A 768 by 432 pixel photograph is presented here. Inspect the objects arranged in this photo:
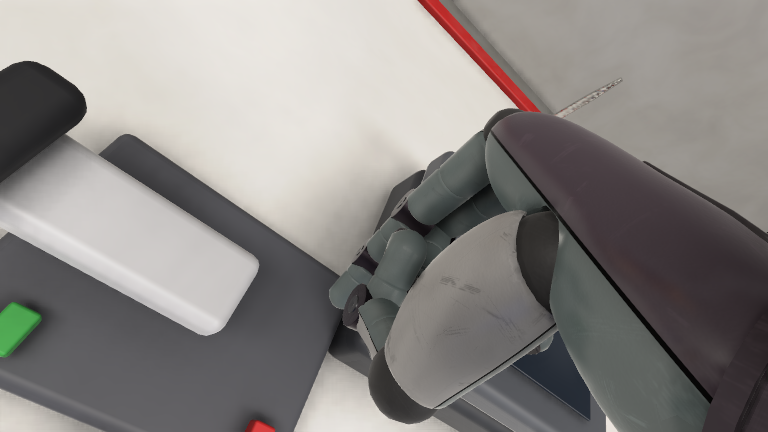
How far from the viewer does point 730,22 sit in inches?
82.18

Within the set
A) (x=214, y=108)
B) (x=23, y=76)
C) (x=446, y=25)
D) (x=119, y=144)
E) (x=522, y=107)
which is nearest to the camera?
(x=23, y=76)

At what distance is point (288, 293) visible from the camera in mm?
301

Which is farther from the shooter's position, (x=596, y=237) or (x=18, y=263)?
(x=18, y=263)

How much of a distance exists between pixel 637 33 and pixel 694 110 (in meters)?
0.66

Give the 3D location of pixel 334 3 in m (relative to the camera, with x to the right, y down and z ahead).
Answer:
(-0.063, -0.269, 0.500)

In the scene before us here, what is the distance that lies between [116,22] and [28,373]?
10.55 inches

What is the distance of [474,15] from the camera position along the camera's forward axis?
246.2 centimetres

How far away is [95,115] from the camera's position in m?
0.29

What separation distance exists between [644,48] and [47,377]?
2.90m

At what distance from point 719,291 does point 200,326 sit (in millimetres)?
211

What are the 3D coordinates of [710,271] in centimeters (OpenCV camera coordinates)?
(4.6, 0.8, 5.6)

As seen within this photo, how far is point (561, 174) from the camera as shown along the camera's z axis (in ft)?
0.28

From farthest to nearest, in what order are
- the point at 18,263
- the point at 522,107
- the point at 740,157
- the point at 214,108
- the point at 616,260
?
the point at 740,157, the point at 522,107, the point at 214,108, the point at 18,263, the point at 616,260

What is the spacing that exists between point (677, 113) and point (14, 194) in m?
3.17

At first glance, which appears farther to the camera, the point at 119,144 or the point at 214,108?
the point at 214,108

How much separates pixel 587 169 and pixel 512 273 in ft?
0.09

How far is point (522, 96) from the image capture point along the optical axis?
2.337 ft

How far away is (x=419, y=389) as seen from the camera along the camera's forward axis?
0.10 m

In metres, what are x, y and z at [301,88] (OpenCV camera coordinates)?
(-0.087, -0.134, 0.416)

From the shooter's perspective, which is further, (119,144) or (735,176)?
(735,176)

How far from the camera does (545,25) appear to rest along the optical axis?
7.802 ft

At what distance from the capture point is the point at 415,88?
1.776 feet
